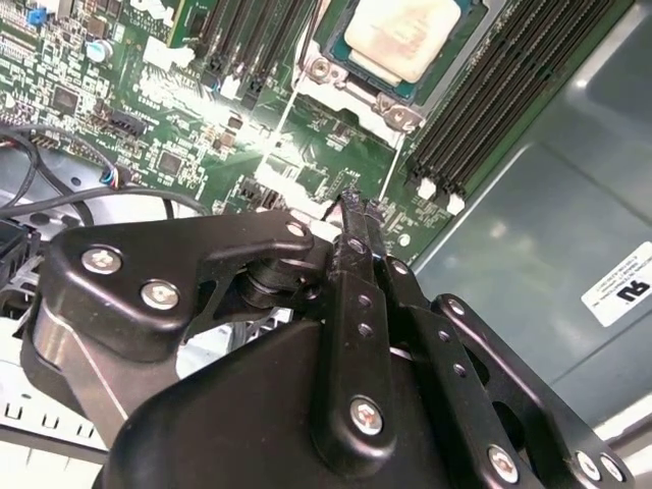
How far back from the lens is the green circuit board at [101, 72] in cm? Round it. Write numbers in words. twenty centimetres
